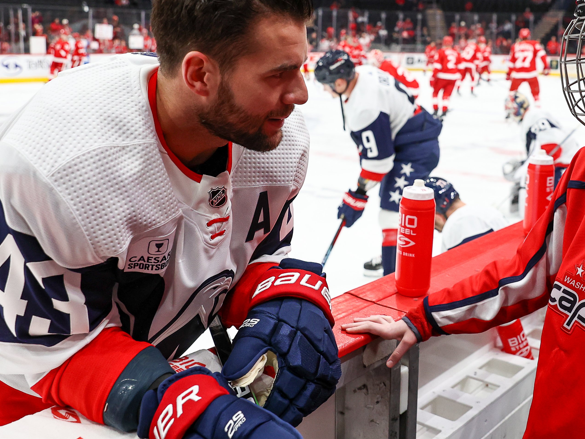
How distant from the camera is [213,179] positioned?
1.13m

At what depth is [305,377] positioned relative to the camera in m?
1.06

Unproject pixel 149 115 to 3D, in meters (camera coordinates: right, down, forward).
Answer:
(-0.22, -0.16, 1.04)

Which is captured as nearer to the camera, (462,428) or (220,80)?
(220,80)

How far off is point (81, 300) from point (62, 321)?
1.5 inches

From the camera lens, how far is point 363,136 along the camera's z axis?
12.1 feet

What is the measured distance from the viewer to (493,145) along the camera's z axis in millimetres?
7739

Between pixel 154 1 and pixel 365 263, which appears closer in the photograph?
pixel 154 1

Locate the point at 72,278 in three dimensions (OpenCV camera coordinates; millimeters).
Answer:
(-315, 84, 981)

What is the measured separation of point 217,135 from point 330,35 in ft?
68.1

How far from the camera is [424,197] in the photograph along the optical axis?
1.66m

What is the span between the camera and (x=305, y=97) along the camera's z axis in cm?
112

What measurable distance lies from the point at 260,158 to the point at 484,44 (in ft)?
54.0

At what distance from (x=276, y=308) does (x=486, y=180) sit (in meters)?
5.21

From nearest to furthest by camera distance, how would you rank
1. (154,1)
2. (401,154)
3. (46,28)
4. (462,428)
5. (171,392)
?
(171,392) → (154,1) → (462,428) → (401,154) → (46,28)

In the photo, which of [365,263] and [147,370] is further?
[365,263]

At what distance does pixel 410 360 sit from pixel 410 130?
2.59m

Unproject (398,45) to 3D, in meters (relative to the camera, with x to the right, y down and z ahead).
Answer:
(3.41, -5.60, 20.80)

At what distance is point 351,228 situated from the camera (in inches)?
181

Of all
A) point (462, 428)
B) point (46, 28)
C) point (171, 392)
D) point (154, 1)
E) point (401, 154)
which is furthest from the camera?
point (46, 28)

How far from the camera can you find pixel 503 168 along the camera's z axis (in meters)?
5.21

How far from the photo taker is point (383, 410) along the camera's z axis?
55.7 inches

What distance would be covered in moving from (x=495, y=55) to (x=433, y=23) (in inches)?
242
